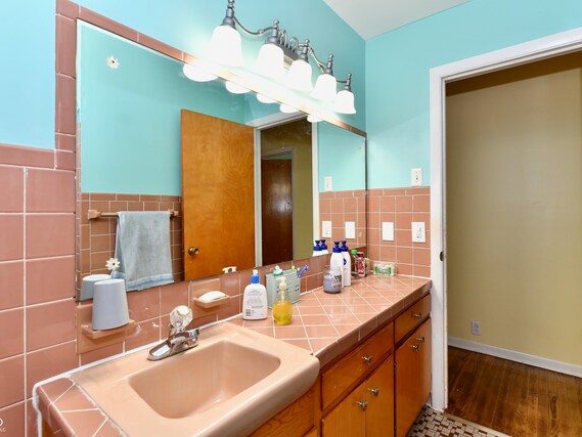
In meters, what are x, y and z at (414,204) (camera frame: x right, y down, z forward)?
(0.78, -0.09, 1.85)

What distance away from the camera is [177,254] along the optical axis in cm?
104

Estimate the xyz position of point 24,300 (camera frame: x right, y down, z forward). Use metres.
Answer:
(-0.63, 0.19, 0.73)

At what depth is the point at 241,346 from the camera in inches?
36.4

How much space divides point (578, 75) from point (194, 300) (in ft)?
9.54

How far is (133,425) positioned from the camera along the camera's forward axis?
1.90ft

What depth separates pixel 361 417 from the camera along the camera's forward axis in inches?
43.6

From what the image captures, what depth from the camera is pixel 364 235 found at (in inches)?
79.7

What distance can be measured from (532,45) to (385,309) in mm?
1554

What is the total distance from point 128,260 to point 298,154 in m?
0.97

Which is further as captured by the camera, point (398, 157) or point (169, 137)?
point (398, 157)

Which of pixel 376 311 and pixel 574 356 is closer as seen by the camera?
pixel 376 311

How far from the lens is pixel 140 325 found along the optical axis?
0.92 m

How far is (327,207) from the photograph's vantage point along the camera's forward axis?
179cm

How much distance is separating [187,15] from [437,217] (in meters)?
1.59

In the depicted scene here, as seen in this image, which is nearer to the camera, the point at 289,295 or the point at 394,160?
the point at 289,295

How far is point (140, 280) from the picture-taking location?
94 centimetres

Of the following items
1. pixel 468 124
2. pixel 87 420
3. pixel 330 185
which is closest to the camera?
pixel 87 420

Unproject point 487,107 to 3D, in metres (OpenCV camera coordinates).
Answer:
(1.64, -0.92, 2.44)

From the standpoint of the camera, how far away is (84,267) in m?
0.82

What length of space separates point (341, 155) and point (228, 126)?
86 cm

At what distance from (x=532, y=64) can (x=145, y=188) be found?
9.28 feet

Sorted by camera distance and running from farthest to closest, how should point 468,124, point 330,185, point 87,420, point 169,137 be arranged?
point 468,124, point 330,185, point 169,137, point 87,420
